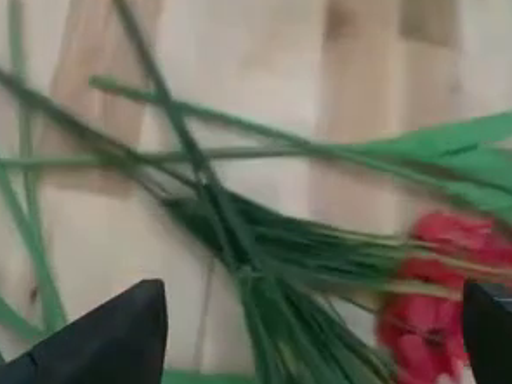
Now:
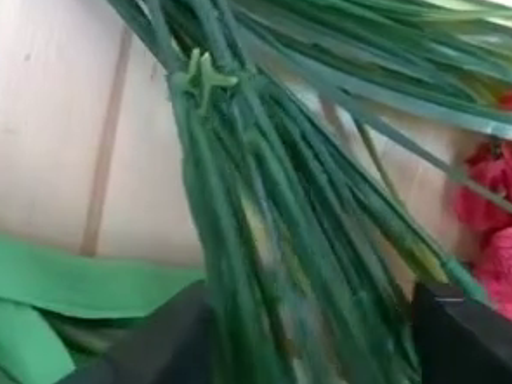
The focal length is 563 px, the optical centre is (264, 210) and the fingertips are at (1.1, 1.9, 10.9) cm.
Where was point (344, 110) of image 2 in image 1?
[312, 288]
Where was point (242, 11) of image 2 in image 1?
[263, 248]
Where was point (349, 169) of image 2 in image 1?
[319, 313]
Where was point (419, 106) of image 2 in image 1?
[346, 283]
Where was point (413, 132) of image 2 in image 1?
[348, 298]
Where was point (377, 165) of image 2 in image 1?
[337, 314]
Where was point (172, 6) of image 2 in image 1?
[234, 248]
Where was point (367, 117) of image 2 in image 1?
[328, 291]
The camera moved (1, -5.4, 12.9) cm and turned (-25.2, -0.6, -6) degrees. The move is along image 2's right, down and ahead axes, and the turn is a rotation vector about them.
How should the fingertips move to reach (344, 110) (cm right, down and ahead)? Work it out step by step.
Match in image 1: (312, 288)
Lens distortion: small
With the camera's turn undone = (312, 288) rotated by (25.2, 0.6, 6) degrees = (325, 40)
Shift in y = 40 − 110 = -70 px
Pixels from centre = 40 − 210 = -170 px
Depth = (focal length × move down − pixels from centre × move ahead) / shift = (563 × (-5.4) − (-170) × 12.9) / (-70) = (-3040.2 − (-2193)) / (-70) = -847.2 / (-70) = 12.1 cm
Right of the camera = (x − centre x) × depth / focal length = (344 − 264) × 12.1 / 563 = 1.7 cm
Down from the camera = (y − centre y) × depth / focal length = (110 − 210) × 12.1 / 563 = -2.1 cm
From the fingertips = (right, down, depth) − fingertips = (1.7, -2.1, 12.1) − (1.1, 1.9, 10.9) = (0.6, -4.0, 1.2) cm
Would closing now pinch that exact spot? no
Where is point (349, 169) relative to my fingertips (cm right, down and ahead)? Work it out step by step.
Match in image 1: (319, 313)
Lens distortion: small
With the camera's turn undone = (319, 313) rotated by (25.2, 0.6, 6) degrees = (328, 67)
Shift in y = 67 − 169 = -102 px
Pixels from centre = 67 − 210 = -143 px
Depth = (focal length × move down − pixels from centre × move ahead) / shift = (563 × (-5.4) − (-143) × 12.9) / (-102) = (-3040.2 − (-1844.7)) / (-102) = -1195.5 / (-102) = 11.7 cm
Right of the camera = (x − centre x) × depth / focal length = (349 − 264) × 11.7 / 563 = 1.8 cm
Down from the camera = (y − centre y) × depth / focal length = (169 − 210) × 11.7 / 563 = -0.9 cm
From the fingertips = (right, down, depth) − fingertips = (1.8, -0.9, 11.7) − (1.1, 1.9, 10.9) = (0.7, -2.8, 0.8) cm
Would closing now pinch that exact spot? no
